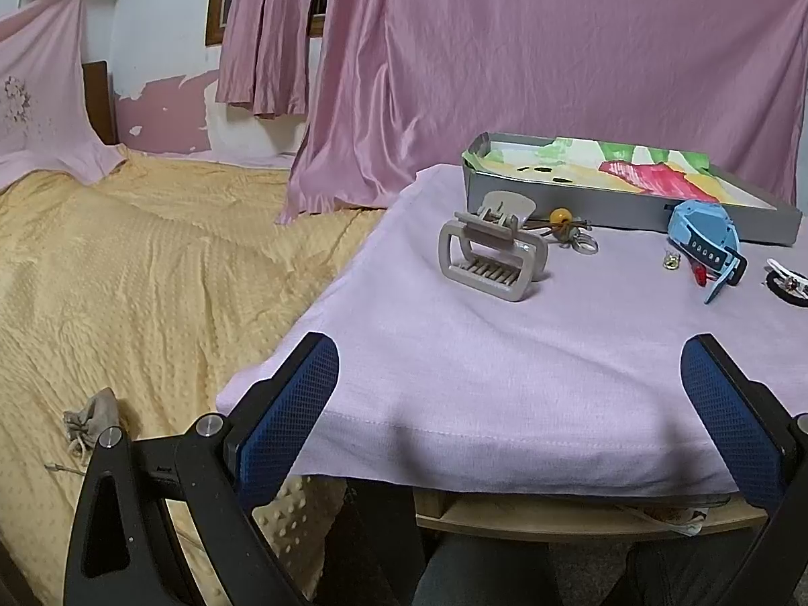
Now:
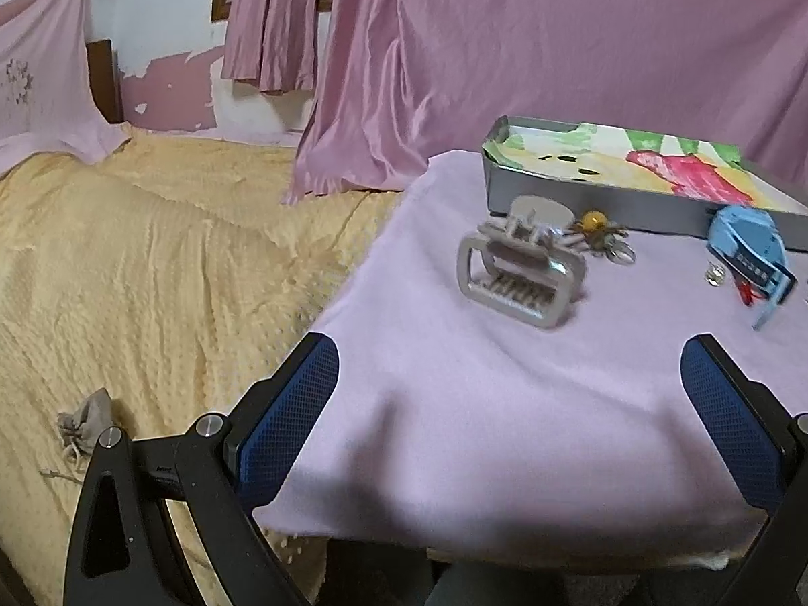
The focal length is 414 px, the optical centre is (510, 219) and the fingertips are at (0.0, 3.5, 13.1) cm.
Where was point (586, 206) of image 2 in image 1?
[554, 204]
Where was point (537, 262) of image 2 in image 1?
[504, 243]
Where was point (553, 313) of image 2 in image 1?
[519, 287]
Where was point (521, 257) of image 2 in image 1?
[491, 239]
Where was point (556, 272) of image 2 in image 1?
[520, 251]
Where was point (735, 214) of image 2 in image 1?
[690, 208]
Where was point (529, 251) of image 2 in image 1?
[497, 233]
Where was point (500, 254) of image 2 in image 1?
[475, 238]
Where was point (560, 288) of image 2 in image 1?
[524, 265]
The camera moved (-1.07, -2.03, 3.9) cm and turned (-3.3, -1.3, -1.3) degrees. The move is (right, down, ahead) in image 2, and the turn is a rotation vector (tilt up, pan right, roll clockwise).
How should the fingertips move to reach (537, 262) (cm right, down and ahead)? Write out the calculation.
Same point in image 1: (504, 243)
Lens distortion: small
With the camera's turn undone = (504, 243) rotated by (3.3, 1.3, 1.3) degrees = (513, 219)
Parallax in y = 219 - 262 = -43 px
Pixels from centre = 219 - 219 = 0 px
Depth = (focal length · move down - pixels from centre · move ahead) / parallax = (414 · (-2.03) - 0 · 3.9) / (-43) = (-840.42 - 0) / (-43) = -840.42 / (-43) = 19.5 cm
Right of the camera = (x - centre x) · depth / focal length = (537 - 510) · 19.5 / 414 = 1.3 cm
Down from the camera = (y - centre y) · depth / focal length = (262 - 219) · 19.5 / 414 = 2.0 cm
Offset = (right, down, depth) - fingertips = (1.3, 2.0, 19.5) - (0.0, 3.5, 13.1) = (1.3, -1.5, 6.4) cm
Between the fingers? no
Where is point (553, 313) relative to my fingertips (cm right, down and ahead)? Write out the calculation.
Same point in image 1: (519, 287)
Lens distortion: small
With the camera's turn undone = (519, 287) rotated by (3.3, 1.3, 1.3) degrees = (527, 263)
Parallax in y = 263 - 313 = -50 px
Pixels from centre = 263 - 219 = 44 px
Depth = (focal length · move down - pixels from centre · move ahead) / parallax = (414 · (-2.03) - 44 · 3.9) / (-50) = (-840.42 - 171.6) / (-50) = -1012.02 / (-50) = 20.2 cm
Right of the camera = (x - centre x) · depth / focal length = (553 - 510) · 20.2 / 414 = 2.1 cm
Down from the camera = (y - centre y) · depth / focal length = (313 - 219) · 20.2 / 414 = 4.6 cm
Offset = (right, down, depth) - fingertips = (2.1, 4.6, 20.2) - (0.0, 3.5, 13.1) = (2.1, 1.1, 7.1) cm
Between the fingers? no
